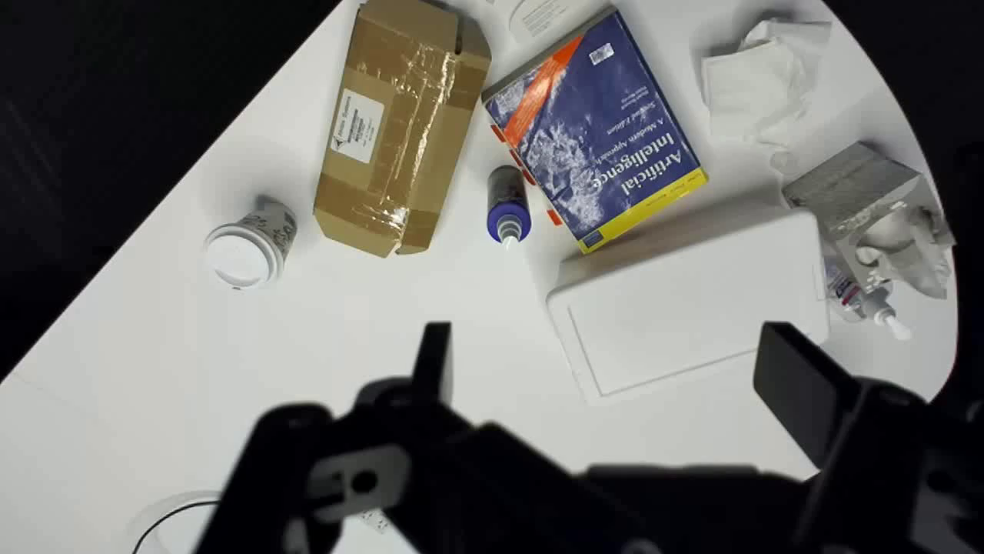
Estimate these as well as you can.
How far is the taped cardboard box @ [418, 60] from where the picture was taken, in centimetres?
Estimated at 62.4 cm.

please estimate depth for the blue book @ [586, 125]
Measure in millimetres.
About 685 mm from the camera.

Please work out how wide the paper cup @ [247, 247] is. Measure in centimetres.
About 8.1 cm.

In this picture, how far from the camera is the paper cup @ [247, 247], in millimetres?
That's 656 mm.

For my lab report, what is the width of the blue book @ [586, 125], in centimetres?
18.3 cm

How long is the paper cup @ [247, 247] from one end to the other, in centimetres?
Around 12.0 cm, longest side.

